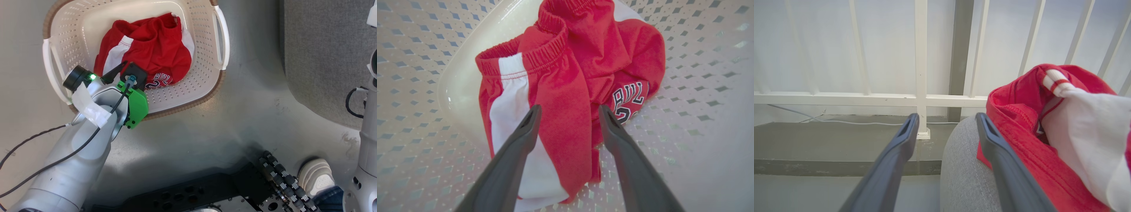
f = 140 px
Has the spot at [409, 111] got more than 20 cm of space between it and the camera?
No
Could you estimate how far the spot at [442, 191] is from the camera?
10.1 cm
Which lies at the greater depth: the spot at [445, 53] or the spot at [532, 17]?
The spot at [532, 17]
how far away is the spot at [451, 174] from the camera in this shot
11.6 cm
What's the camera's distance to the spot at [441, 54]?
13.2 cm
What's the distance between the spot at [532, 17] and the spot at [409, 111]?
16.1 cm
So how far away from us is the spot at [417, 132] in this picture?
11.4 cm
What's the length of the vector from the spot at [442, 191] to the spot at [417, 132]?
5.3 cm
